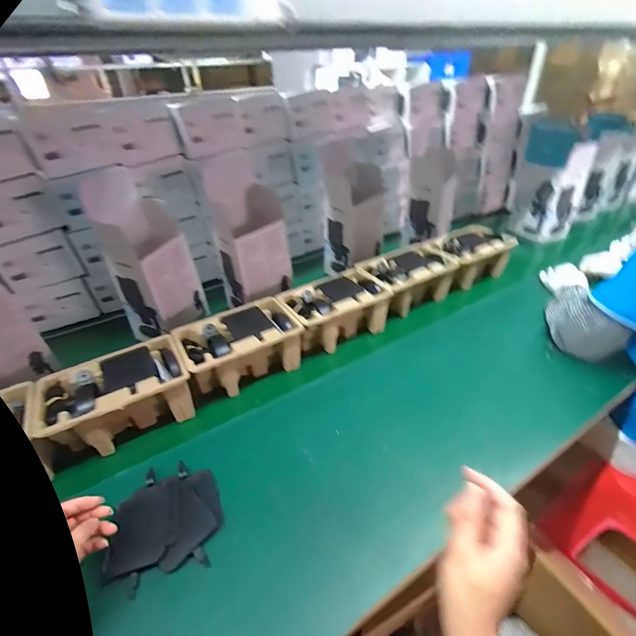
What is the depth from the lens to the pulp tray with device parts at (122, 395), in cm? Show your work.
Edges: (29, 432), (189, 376)
Actual size across the line of sight ≈ 30.4 cm
Size in pixels = √((189 − 29)² + (432 − 376)²) = 170 px
Focal length ≈ 350 px
Distance = focal length × actual size ÷ size in pixels = 350 × 30.4 ÷ 170 = 62.6 cm
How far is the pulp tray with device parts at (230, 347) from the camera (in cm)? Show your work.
Edges: (188, 371), (299, 321)
Actual size across the line of sight ≈ 24.9 cm
Size in pixels = √((299 − 188)² + (371 − 321)²) = 122 px
Distance = focal length × actual size ÷ size in pixels = 350 × 24.9 ÷ 122 = 71.4 cm
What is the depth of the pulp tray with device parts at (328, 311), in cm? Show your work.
Edges: (303, 334), (392, 295)
Actual size across the line of sight ≈ 22.4 cm
Size in pixels = √((392 − 303)² + (334 − 295)²) = 97 px
Distance = focal length × actual size ÷ size in pixels = 350 × 22.4 ÷ 97 = 80.8 cm
